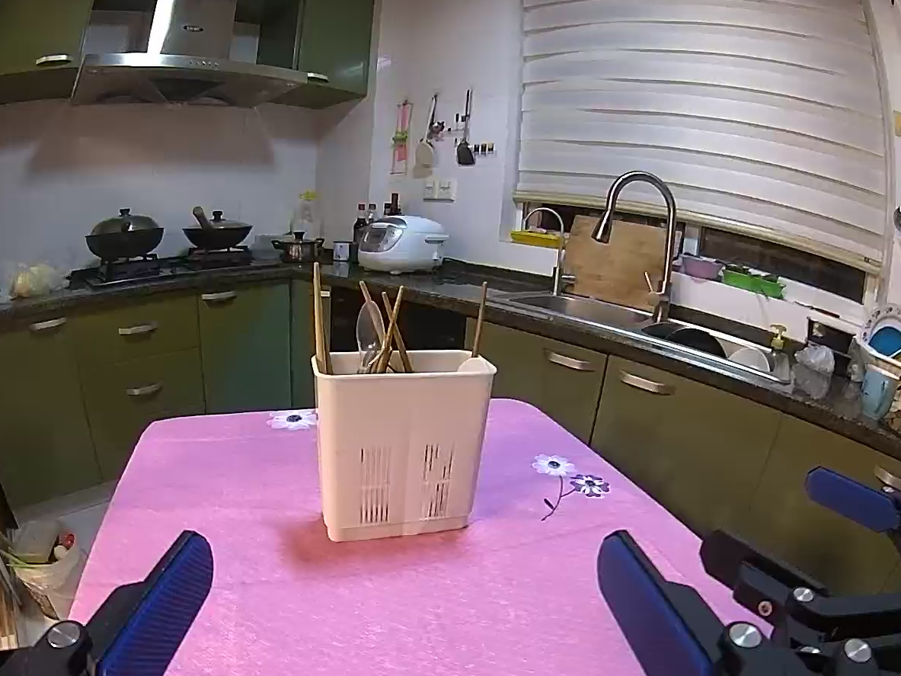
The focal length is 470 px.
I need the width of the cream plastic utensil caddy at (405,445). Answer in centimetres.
~13.7 centimetres
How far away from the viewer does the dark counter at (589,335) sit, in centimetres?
~97.3 centimetres
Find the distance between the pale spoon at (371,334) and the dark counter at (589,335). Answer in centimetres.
~74.1 centimetres
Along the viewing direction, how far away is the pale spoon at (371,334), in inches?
~15.0 inches
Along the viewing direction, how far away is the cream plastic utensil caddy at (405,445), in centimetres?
~37.9 centimetres
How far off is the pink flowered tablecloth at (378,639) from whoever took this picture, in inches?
~12.1 inches
